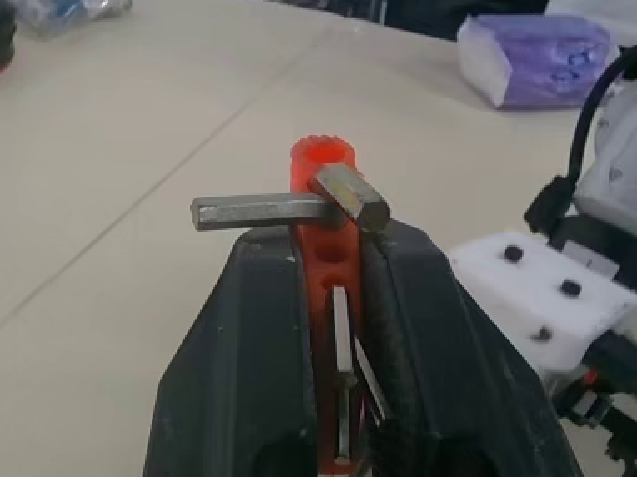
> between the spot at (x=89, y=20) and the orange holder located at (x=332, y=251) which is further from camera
The spot at (x=89, y=20).
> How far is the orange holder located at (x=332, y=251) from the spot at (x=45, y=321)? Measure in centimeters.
About 27.7cm.
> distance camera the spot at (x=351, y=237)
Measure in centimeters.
About 8.8cm.
